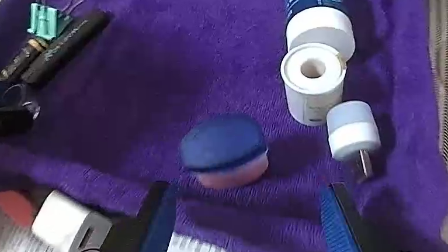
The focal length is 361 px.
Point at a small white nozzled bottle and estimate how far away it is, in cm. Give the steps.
Pixel: (351, 137)
Opposite edges: (347, 101), (361, 180)
Apparent span = √((361 − 347)² + (180 − 101)²) = 80 px
Real span ≈ 3.6 cm
Depth = focal length × real span / apparent span = 361 × 3.6 / 80 = 16.2 cm
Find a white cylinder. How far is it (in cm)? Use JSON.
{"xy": [312, 82], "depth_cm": 16.1}
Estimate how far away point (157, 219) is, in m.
0.096
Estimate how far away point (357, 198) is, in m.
0.153
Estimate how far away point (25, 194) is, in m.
0.180
